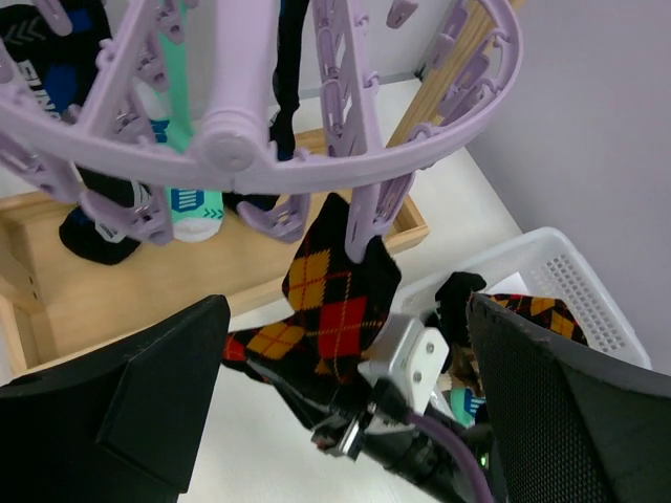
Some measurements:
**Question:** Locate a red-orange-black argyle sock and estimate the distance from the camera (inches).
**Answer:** (341, 299), 9.6 inches

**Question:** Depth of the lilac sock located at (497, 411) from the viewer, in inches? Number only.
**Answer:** not found

